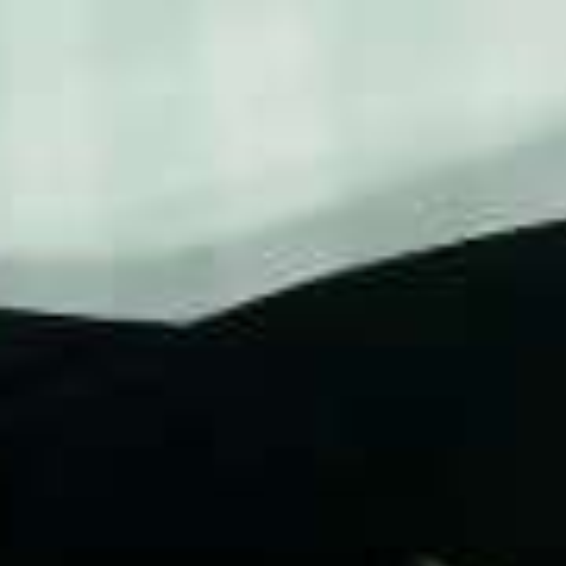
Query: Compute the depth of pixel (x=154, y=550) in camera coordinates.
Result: 34.5 centimeters.
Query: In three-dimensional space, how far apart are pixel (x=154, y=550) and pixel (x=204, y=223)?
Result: Best guess: 9.1 centimeters.
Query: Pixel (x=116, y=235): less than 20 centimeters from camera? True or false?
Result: false
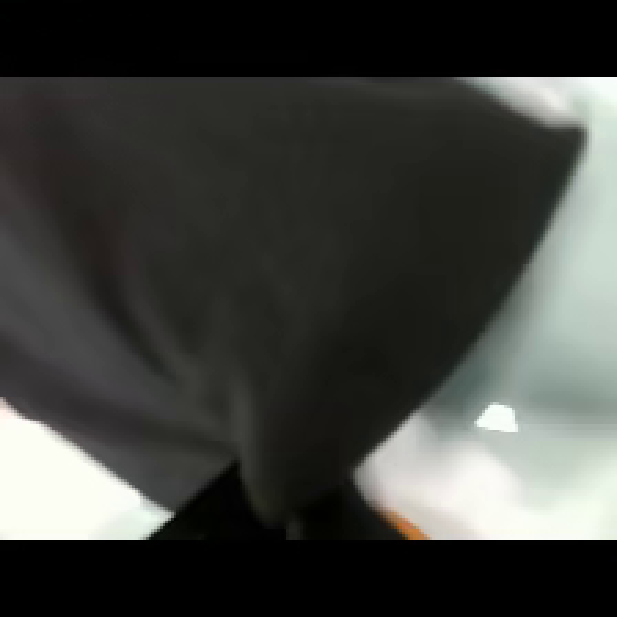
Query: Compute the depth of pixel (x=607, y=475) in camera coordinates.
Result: 13.2 centimeters.
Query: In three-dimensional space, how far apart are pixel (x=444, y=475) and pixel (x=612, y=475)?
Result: Best guess: 4.1 centimeters.
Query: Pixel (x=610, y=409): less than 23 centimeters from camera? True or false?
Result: true
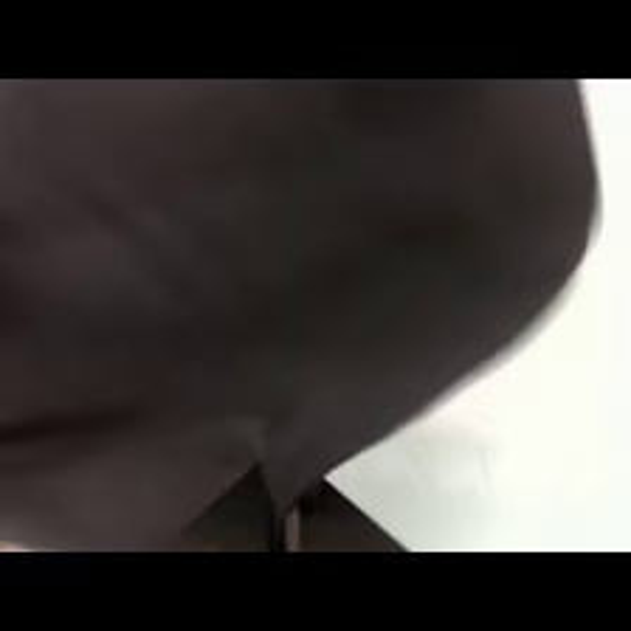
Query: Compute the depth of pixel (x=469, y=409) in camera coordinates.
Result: 29.3 centimeters.
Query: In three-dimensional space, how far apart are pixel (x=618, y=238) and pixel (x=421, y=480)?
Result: Best guess: 14.0 centimeters.
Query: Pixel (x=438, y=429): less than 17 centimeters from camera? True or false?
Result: false
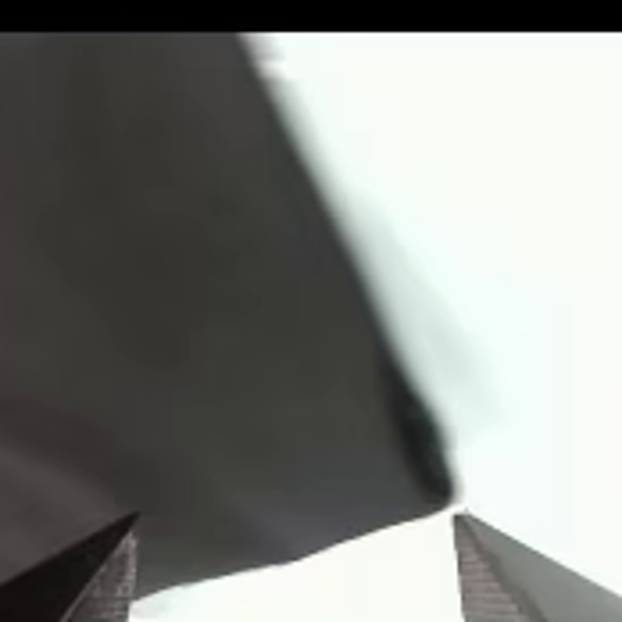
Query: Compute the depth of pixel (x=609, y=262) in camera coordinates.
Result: 18.3 centimeters.
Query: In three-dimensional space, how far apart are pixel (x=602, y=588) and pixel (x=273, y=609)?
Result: Best guess: 14.6 centimeters.
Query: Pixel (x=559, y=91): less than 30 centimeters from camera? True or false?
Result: true
